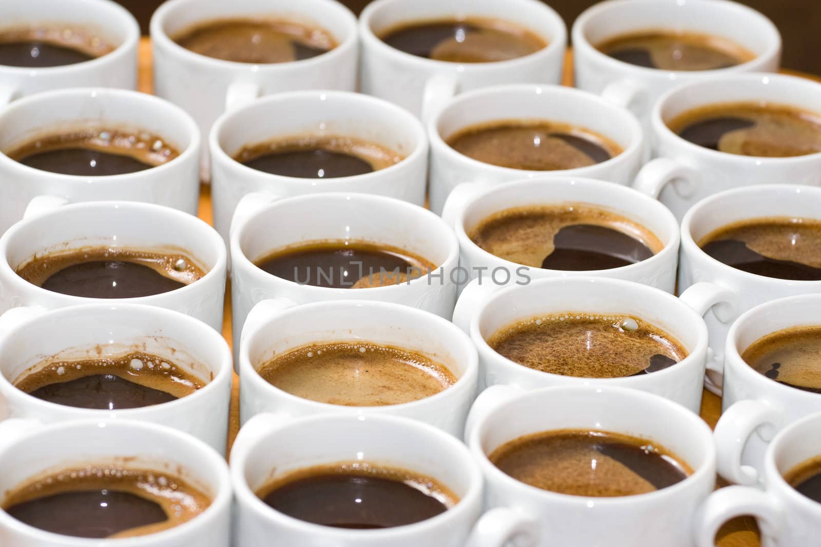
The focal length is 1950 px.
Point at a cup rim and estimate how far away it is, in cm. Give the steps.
Location: (349, 533)
Endpoints: (233, 484), (482, 479)
Size in pixels = sqrt((482 - 233)^2 + (484 - 479)^2) = 249 px
Real size: about 6.9 cm
Distance from the camera = focal length * real size / size in pixels = 1950 * 6.9 / 249 = 54.0 cm
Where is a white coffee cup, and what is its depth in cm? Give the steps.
Location: (584, 299)
Endpoints: (453, 314), (704, 348)
Size in pixels = sqrt((704 - 453)^2 + (348 - 314)^2) = 253 px
Real size: about 8.3 cm
Distance from the camera = focal length * real size / size in pixels = 1950 * 8.3 / 253 = 64.0 cm
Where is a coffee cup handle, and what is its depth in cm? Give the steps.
Location: (740, 436)
Endpoints: (726, 478), (759, 401)
Size in pixels = sqrt((759 - 726)^2 + (478 - 401)^2) = 84 px
Real size: about 2.5 cm
Distance from the camera = focal length * real size / size in pixels = 1950 * 2.5 / 84 = 58.0 cm
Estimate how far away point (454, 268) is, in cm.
65.8
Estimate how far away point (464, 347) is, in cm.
61.0
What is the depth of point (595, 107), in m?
0.778
